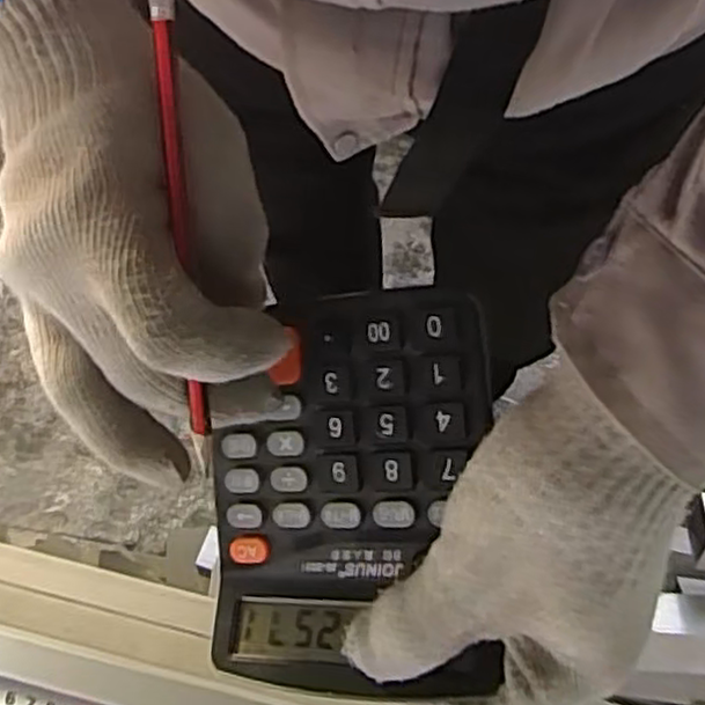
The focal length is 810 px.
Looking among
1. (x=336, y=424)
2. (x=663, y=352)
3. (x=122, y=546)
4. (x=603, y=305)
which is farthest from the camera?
(x=122, y=546)

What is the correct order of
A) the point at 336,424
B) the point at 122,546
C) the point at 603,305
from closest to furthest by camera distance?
1. the point at 603,305
2. the point at 336,424
3. the point at 122,546

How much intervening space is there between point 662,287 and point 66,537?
3.267 ft

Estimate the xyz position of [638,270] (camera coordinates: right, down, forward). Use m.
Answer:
(0.087, -0.025, 0.250)

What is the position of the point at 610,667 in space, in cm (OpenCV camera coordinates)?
(8.2, 10.0, 26.2)

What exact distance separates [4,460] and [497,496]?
1.03m

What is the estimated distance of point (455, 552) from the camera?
0.26m

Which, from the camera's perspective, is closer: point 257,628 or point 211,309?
point 211,309

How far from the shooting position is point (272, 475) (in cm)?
32.0

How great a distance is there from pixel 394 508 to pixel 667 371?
11.4cm

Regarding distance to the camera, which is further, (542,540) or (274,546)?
(274,546)

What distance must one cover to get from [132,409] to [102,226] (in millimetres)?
70

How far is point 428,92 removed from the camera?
0.35m

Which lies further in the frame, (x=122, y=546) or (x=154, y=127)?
(x=122, y=546)

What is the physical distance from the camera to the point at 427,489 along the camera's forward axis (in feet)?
0.97

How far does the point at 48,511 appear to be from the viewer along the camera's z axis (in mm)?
1091

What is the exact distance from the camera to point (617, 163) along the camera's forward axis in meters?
0.49

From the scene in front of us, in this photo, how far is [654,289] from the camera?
24.1cm

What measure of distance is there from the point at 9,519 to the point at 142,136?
3.140 ft

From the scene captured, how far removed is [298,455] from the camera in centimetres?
31.8

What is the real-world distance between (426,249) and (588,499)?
998mm

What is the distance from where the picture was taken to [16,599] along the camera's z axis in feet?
1.55

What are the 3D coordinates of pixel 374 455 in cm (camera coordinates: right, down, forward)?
(0.8, 3.8, 30.3)
